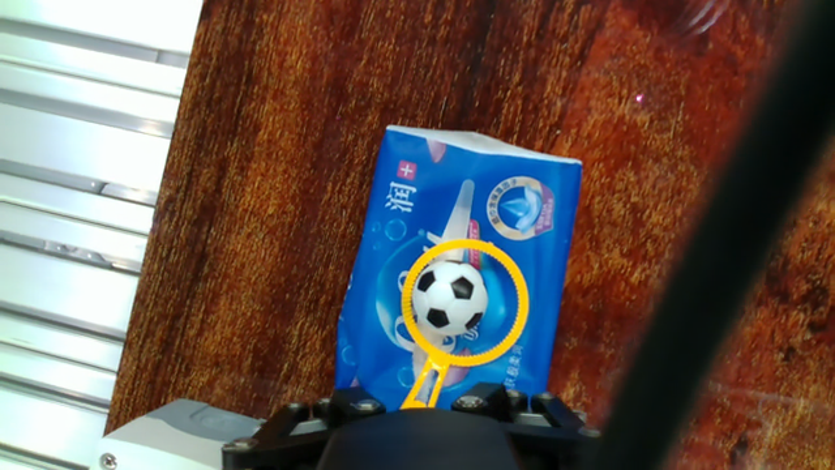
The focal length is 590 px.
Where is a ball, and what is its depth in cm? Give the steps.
Position in the image: (450, 291)
Edge pixels: (412, 298), (487, 298)
Span in the image = 487 - 412 = 75 px
Physical span ≈ 3.4 cm
Depth = focal length * physical span / span in the image = 590 * 3.4 / 75 = 26.7 cm
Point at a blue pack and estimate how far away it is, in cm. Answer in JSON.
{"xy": [465, 187], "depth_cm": 27.8}
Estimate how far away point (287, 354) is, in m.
0.33
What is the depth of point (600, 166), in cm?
31.4
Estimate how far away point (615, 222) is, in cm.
31.3
